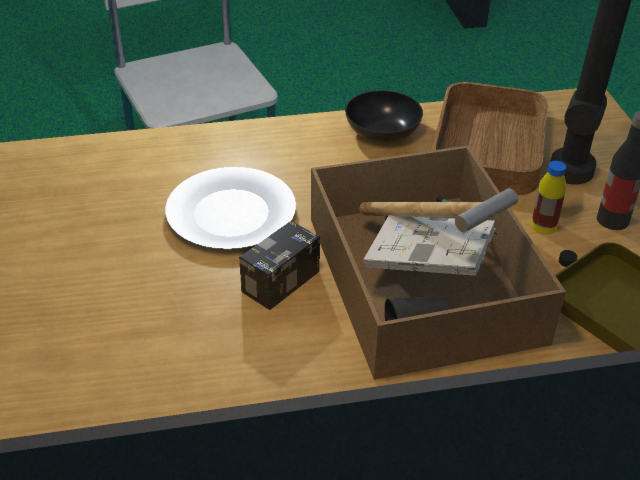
Tell me the distance from the viewpoint to the box at [279, 264].
A) 0.65m
B) 0.98m
C) 1.48m
D) 0.44m
C
Tell me the distance from the viewpoint to the hammer at [446, 209].
A) 1.43m
B) 0.66m
A
Tell me the distance from the viewpoint to the plate at [230, 207].
A) 3.60m
B) 0.81m
C) 1.71m
C
Tell me the distance from the viewpoint to pixel [386, 288].
A) 0.40m
B) 1.55m
C) 0.79m
D) 0.20m
B
Tell me the distance from the viewpoint to the bottle at [549, 199].
A) 2.40m
B) 1.62m
B
Tell me the distance from the viewpoint to pixel [271, 198].
A) 0.50m
B) 1.73m
C) 0.93m
B
What's the depth of pixel [429, 112] in this frame?
A) 1.98m
B) 1.10m
C) 0.62m
D) 3.55m
A
How far from the camera would you say pixel [334, 403] is?
A) 1.13m
B) 0.57m
A
